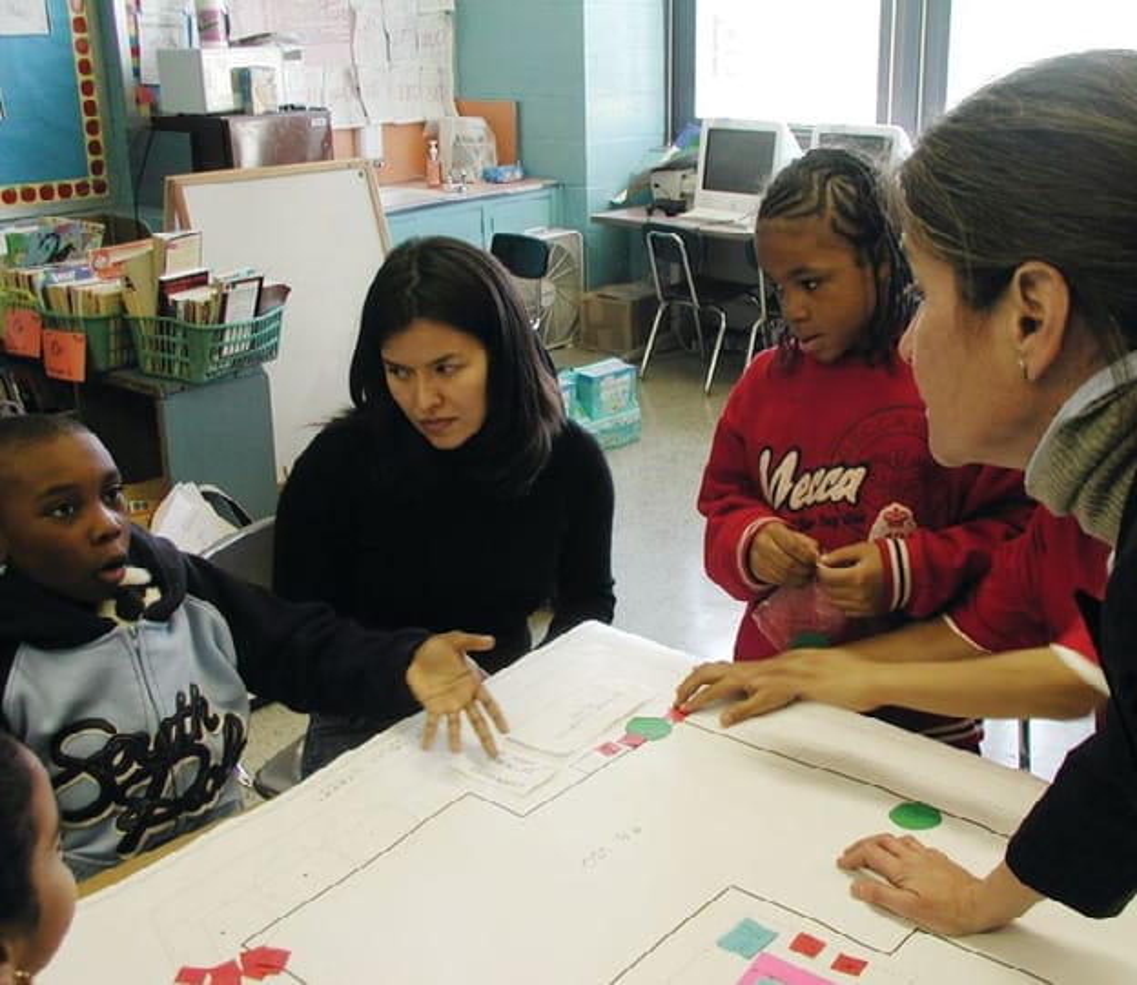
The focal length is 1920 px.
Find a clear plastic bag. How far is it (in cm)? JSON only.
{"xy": [798, 618], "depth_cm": 356.5}
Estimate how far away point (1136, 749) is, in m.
2.916
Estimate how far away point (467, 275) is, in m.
3.622
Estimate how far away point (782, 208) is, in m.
3.523
